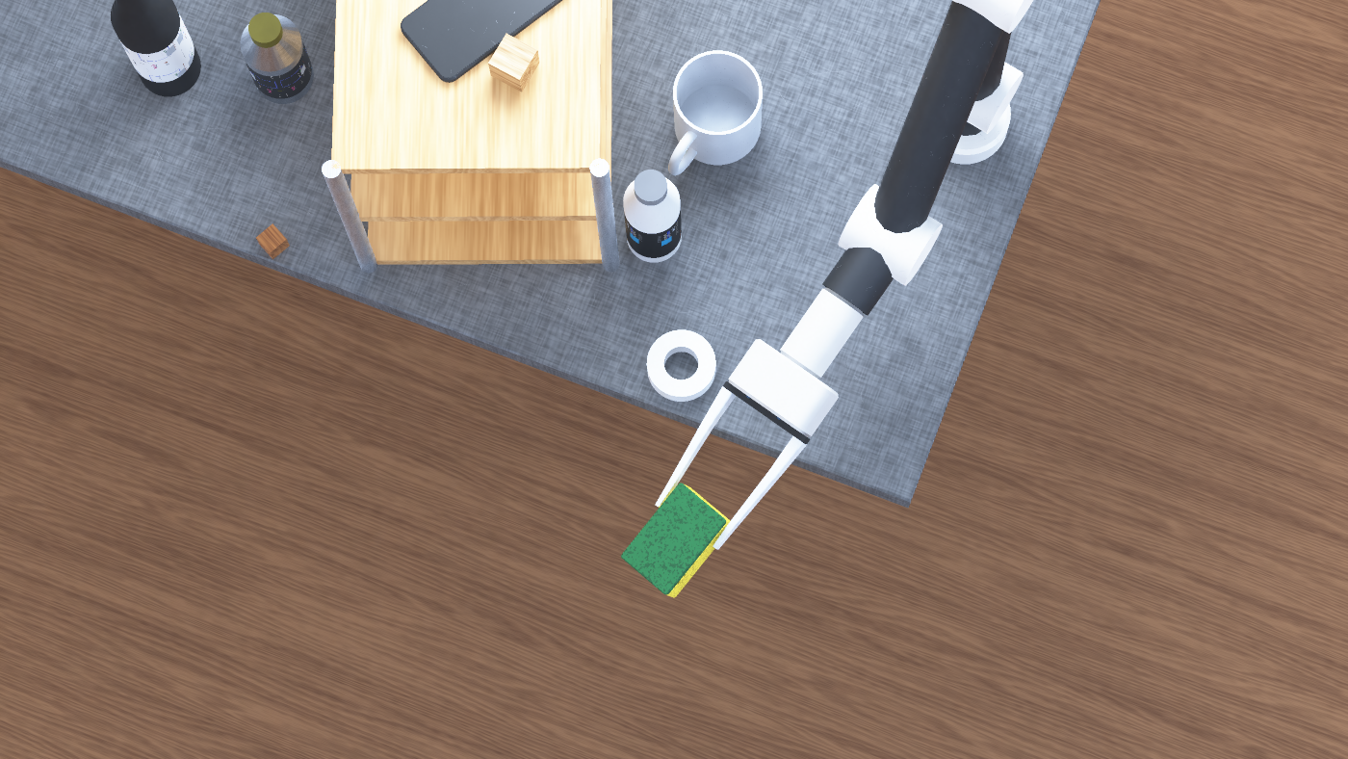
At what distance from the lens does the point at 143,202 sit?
2838 mm

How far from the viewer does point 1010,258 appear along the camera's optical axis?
3606 millimetres

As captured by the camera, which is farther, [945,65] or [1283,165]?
[1283,165]

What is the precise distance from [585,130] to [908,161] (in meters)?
0.28

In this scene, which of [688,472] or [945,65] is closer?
[945,65]

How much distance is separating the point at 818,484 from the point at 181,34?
1087 mm

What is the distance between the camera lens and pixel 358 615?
11.508 ft

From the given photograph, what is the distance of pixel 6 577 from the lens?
11.566ft

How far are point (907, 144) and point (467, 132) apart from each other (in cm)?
37.7

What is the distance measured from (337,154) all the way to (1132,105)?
1.40 m

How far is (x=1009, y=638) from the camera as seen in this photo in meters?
3.49

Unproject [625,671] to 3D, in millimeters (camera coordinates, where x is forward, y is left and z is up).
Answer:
(3487, 57, -341)

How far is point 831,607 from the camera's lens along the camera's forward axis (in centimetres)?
350.2

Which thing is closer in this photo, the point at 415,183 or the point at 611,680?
the point at 415,183

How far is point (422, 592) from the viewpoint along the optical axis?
138.33 inches

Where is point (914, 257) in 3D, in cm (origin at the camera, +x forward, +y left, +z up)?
(261.4, -21.0, 10.6)

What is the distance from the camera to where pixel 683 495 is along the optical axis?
8.669ft
